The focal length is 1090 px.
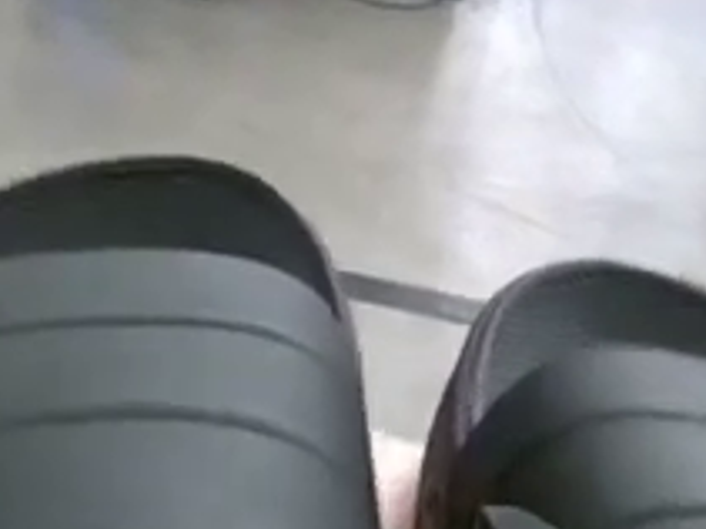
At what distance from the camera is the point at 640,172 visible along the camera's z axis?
242.0 cm

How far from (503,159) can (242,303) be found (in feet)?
7.471

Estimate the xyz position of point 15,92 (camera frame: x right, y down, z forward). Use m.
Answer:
(-0.694, -0.351, 2.210)

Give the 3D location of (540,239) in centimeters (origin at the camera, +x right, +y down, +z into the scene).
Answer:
(35.2, -4.4, 215.0)

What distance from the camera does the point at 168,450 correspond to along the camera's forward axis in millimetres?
91

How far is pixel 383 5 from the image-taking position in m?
2.843

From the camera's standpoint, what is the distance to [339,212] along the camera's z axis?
6.864 ft

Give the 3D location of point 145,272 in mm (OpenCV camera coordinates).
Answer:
(-22, 1, 116)

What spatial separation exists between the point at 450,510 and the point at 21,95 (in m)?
2.222

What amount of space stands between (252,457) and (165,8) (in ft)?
8.665

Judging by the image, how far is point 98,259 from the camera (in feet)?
0.385

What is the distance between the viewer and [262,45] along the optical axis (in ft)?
8.392

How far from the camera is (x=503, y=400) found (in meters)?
0.133

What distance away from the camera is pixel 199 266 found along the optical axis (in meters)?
0.121

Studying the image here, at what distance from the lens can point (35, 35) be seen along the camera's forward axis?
2.411 m
